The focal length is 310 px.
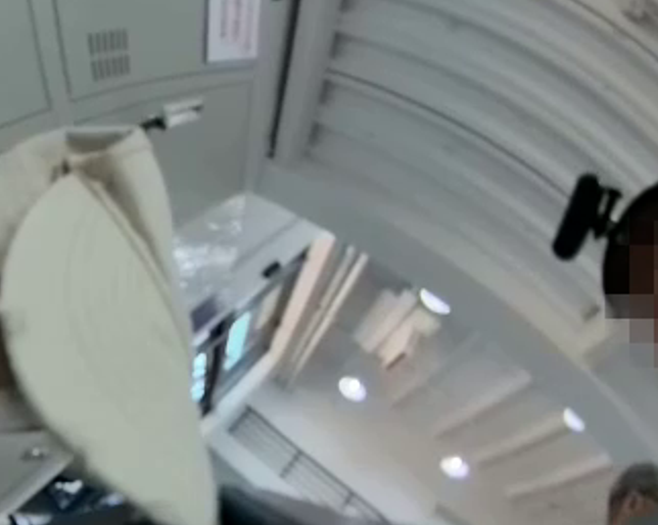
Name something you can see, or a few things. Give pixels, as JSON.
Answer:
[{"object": "cap", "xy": [92, 325]}]

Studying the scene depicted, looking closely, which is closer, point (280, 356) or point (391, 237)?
point (391, 237)

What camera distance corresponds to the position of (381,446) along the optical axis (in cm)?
561.4

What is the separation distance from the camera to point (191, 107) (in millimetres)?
520

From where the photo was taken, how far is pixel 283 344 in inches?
222.08

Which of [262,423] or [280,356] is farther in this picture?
[280,356]

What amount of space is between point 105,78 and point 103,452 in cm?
49.2

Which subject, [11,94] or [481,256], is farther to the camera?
[481,256]

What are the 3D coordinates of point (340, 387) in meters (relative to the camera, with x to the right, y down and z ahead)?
(0.318, 2.402, 5.902)

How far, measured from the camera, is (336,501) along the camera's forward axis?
4692 mm

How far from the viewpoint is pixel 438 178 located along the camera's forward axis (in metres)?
1.64

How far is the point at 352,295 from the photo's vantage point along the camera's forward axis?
507.2 centimetres

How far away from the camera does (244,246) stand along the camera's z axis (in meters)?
2.01

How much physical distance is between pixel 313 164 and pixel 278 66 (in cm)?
57.0

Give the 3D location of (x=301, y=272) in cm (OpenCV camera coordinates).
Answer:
(-41.2, 15.1, 484.5)

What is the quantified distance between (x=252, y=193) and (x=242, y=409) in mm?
4708

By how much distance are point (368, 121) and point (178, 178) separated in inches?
51.65

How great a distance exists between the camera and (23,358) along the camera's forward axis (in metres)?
0.04
